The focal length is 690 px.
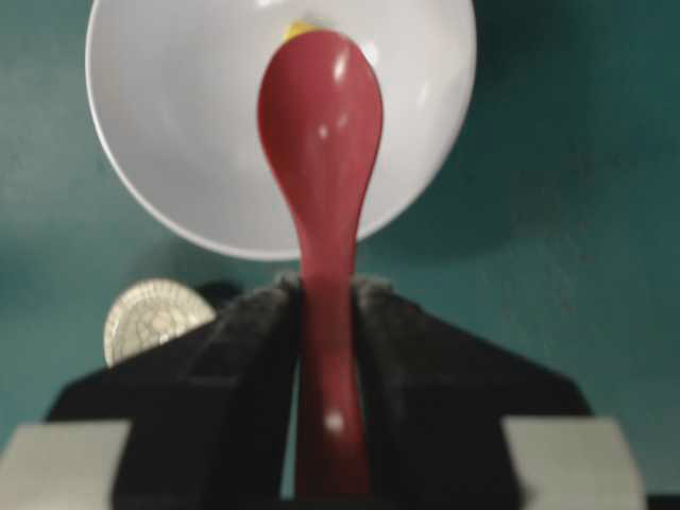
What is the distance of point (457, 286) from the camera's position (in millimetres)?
303

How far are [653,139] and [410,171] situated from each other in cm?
11.3

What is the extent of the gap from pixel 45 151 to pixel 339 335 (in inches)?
10.03

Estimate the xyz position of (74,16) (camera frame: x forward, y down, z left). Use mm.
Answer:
(342, -123, 129)

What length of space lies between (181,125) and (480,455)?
25.3 cm

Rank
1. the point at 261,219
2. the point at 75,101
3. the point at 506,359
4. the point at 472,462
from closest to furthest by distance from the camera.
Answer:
the point at 472,462
the point at 506,359
the point at 261,219
the point at 75,101

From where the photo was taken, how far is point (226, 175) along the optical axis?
29.8cm

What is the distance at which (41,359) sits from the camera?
0.37m

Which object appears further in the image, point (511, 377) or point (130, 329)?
point (130, 329)

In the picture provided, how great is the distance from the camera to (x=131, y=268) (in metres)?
0.35

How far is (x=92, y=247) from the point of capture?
353 millimetres

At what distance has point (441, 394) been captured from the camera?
86 millimetres

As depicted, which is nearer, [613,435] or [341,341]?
[613,435]

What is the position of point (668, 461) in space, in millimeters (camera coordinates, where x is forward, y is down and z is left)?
(291, 83, -141)

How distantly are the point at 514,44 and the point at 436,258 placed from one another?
10.0 centimetres

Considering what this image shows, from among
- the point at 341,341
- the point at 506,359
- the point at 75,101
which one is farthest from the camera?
the point at 75,101

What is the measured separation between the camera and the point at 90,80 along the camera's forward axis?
0.27 meters

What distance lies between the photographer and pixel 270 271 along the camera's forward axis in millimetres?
336

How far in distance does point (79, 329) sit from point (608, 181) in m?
0.27

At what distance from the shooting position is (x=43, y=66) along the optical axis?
1.143ft

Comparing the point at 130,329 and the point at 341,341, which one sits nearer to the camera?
the point at 341,341

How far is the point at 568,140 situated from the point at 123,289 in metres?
0.23

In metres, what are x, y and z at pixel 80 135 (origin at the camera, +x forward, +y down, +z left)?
(0.348, -0.065, 0.129)
